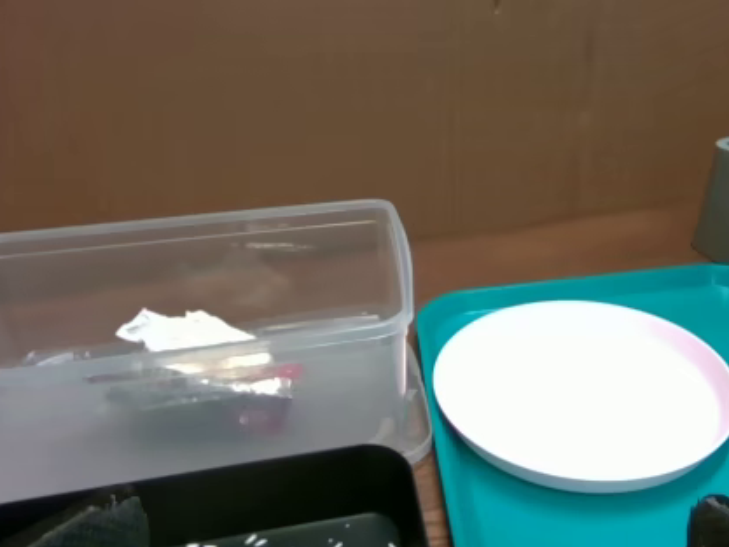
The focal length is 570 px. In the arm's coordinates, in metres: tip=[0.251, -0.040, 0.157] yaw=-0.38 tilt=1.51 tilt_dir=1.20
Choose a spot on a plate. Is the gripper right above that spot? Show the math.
Plate: pixel (586, 394)
Spot straight below the gripper: below the picture
Offset right in the picture ~ 0.099 m
Offset up in the picture ~ 0.232 m
Picture right, in the arm's axes = (cos(yaw), sin(yaw)) = (cos(-0.38), sin(-0.38)) = (0.929, -0.371)
Picture up, in the arm's axes = (-sin(yaw), cos(yaw)) = (0.371, 0.929)
Move = offset right * picture right + offset up * picture up = 0.099 * (0.929, -0.371) + 0.232 * (0.371, 0.929) = (0.178, 0.179) m
New position = tip + move = (0.251, -0.040) + (0.178, 0.179) = (0.429, 0.139) m
Distance to move = sqrt(0.178**2 + 0.179**2) = 0.252 m
Lined up (within 0.02 m)? 0.252 >= 0.02, so no
